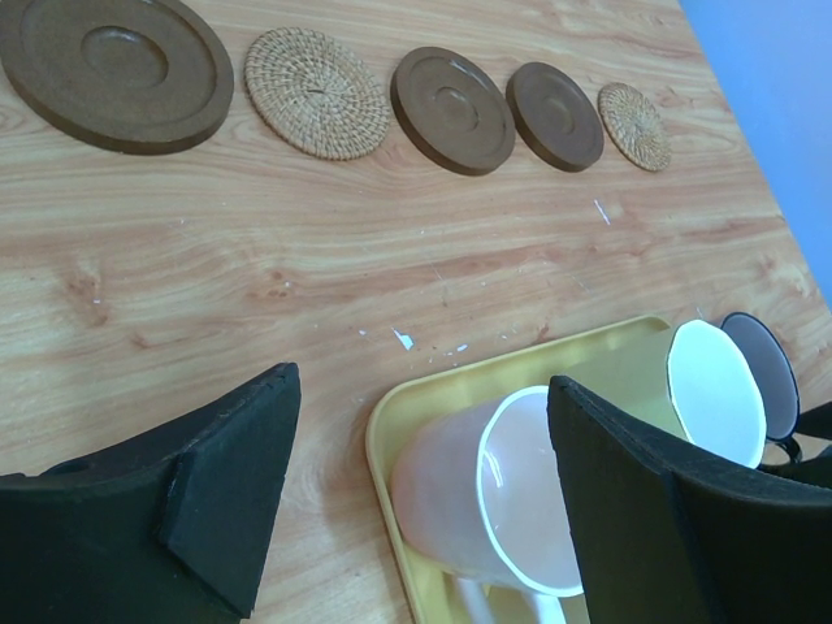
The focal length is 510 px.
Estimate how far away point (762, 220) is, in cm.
63.0
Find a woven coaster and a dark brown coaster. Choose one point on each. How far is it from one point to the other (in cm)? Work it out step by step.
Woven coaster: at (313, 90), depth ~ 33.1 cm
Dark brown coaster: at (451, 111), depth ~ 39.2 cm
Gap in the image plane ~ 9.4 cm
Depth gap = 39.2 - 33.1 = 6.1 cm
Distance = sqrt(gap in the image plane**2 + depth gap**2) = sqrt(9.4**2 + 6.1**2) = 11.2 cm
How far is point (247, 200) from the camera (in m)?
0.289
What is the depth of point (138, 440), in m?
0.088
